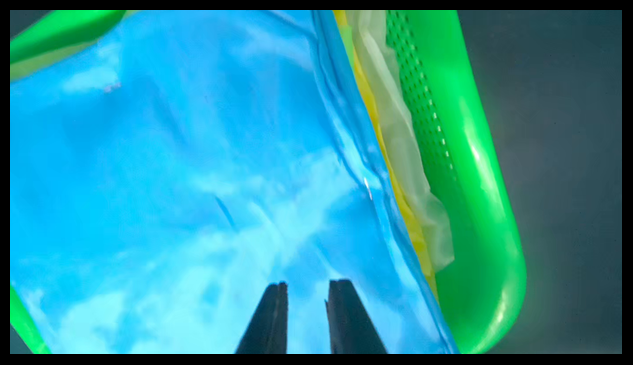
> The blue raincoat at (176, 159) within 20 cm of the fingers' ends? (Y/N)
Y
